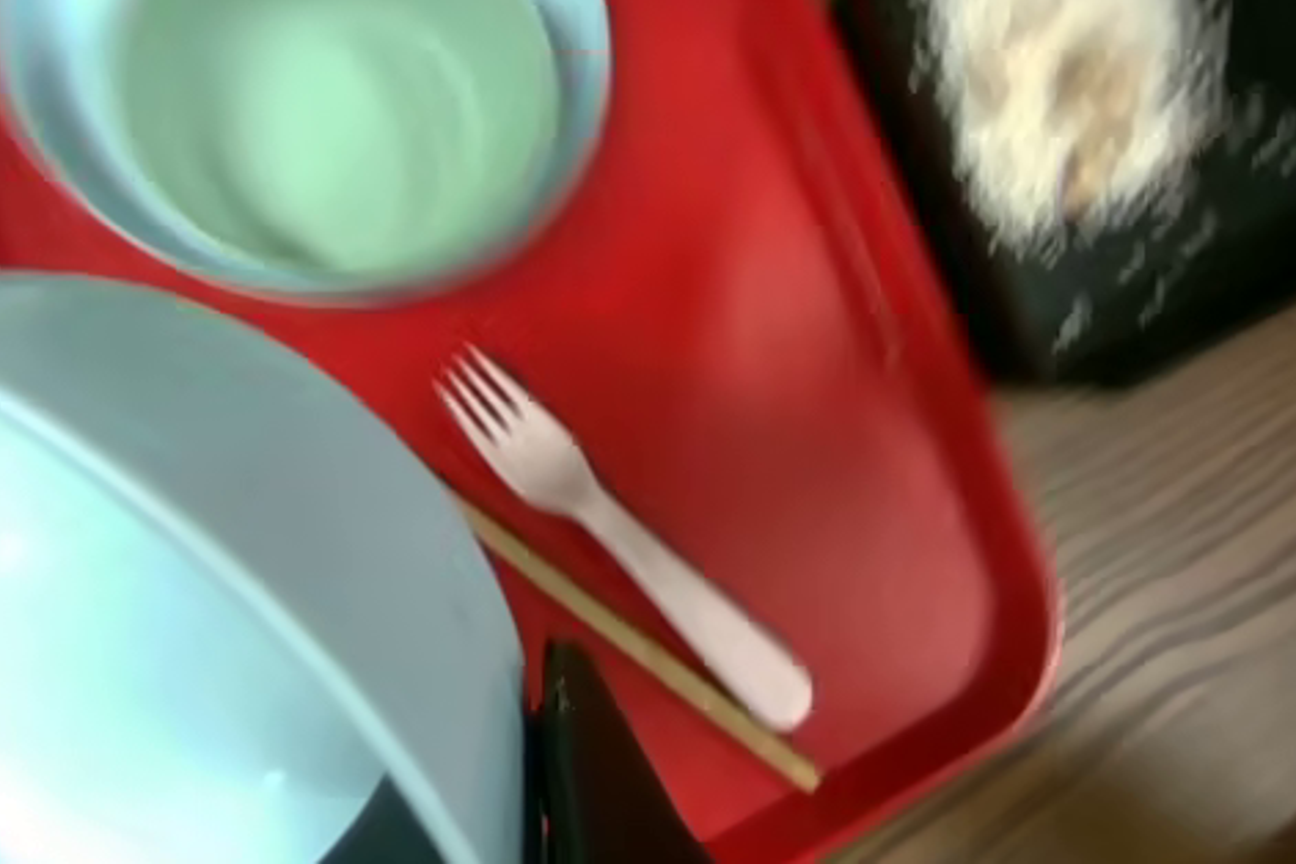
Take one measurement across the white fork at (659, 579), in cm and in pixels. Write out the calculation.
Real size: about 15.6 cm
Opposite edges: (453, 373), (799, 719)
Size in pixels = sqrt((799 - 453)^2 + (719 - 373)^2) = 489 px
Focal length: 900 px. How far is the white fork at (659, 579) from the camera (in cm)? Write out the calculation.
Distance = focal length * real size / size in pixels = 900 * 15.6 / 489 = 28.7 cm
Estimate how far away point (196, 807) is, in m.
0.116
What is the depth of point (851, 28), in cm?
31.6
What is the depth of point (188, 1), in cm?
27.4
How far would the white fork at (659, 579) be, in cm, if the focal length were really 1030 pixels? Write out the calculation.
Distance = focal length * real size / size in pixels = 1030 * 15.6 / 489 = 32.9 cm
